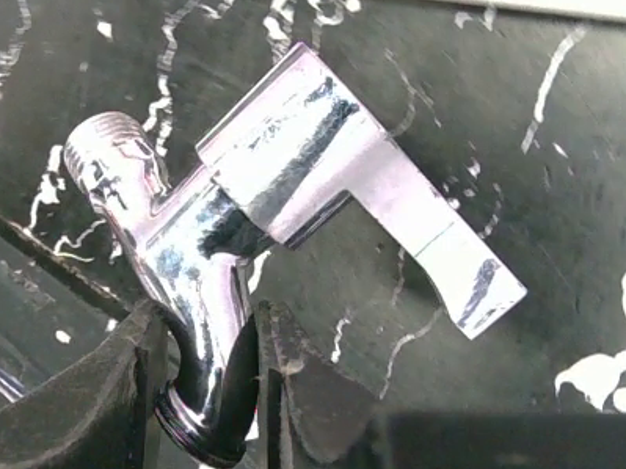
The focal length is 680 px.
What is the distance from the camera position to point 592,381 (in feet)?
0.73

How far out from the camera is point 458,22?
214 mm

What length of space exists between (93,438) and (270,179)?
2.30 inches

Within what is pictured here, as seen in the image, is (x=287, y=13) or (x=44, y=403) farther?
(x=287, y=13)

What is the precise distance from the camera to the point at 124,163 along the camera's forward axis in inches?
5.43

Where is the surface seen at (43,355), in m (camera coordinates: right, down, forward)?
(-0.124, 0.055, 0.301)

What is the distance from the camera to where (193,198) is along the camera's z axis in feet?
0.41

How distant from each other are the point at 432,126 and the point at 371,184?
0.10 m

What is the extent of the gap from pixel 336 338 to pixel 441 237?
0.393 ft

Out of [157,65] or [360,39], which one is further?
[157,65]

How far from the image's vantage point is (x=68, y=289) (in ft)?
0.95

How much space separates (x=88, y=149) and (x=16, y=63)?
159mm

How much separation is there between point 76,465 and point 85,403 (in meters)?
0.02

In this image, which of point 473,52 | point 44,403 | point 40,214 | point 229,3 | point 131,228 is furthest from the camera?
point 40,214

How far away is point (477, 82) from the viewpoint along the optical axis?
0.707ft

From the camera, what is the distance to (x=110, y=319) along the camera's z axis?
0.28m

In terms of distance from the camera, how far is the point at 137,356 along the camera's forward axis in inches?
4.15

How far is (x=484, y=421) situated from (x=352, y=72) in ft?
0.66

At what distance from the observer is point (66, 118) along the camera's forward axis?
0.27 meters

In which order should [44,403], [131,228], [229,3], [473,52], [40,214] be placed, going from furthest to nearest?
1. [40,214]
2. [229,3]
3. [473,52]
4. [131,228]
5. [44,403]

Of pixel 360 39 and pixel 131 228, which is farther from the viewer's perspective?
pixel 360 39

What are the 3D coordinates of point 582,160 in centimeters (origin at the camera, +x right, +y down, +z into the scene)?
(7.9, -2.2, 21.0)

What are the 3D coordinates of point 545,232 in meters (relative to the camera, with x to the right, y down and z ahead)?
(0.071, -0.001, 0.218)
